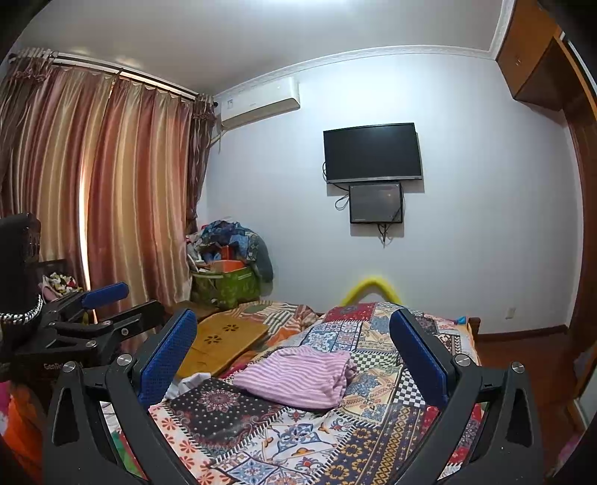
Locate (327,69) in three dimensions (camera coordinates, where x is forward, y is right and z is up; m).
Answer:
(1.648, 0.339, 1.651)

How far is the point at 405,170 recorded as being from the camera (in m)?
1.44

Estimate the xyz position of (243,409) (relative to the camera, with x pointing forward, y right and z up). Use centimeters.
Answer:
(42.7, -10.7, -36.8)

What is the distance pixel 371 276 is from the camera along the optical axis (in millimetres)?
1704

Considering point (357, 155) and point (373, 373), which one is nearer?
point (373, 373)

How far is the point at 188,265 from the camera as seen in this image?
1921mm

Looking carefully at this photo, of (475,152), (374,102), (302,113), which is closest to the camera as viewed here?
(475,152)

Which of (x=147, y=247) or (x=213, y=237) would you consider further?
(x=213, y=237)

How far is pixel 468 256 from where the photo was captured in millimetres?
1349

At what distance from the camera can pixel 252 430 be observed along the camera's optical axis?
0.36 m

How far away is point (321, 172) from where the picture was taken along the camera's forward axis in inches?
70.85

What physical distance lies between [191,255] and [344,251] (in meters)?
1.35

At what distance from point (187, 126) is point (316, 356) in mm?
2425

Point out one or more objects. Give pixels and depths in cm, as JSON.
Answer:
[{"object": "wooden lap table", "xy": [220, 343], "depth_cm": 90.5}, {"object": "curtains", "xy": [111, 194], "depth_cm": 129.8}]

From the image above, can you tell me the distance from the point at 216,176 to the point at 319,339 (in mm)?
2030

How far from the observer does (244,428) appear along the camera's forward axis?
36.3cm

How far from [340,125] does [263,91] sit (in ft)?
2.73

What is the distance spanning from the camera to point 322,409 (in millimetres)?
421
